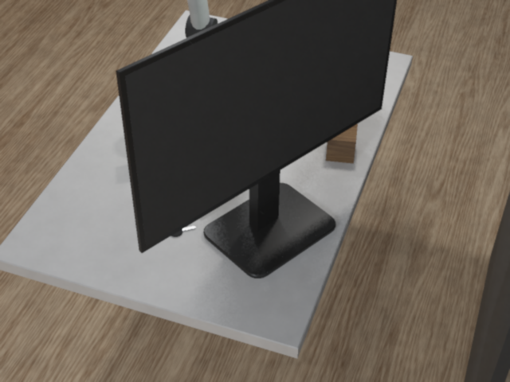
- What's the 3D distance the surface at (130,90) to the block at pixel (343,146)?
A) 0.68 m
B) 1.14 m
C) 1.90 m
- A) 0.68 m
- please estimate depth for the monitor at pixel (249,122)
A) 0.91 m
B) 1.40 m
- B) 1.40 m
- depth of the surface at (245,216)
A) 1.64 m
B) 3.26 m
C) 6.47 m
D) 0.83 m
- A) 1.64 m
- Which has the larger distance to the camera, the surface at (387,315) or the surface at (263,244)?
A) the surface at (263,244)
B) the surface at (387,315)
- B) the surface at (387,315)
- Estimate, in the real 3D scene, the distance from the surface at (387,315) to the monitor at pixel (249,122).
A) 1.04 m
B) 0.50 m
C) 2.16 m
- A) 1.04 m
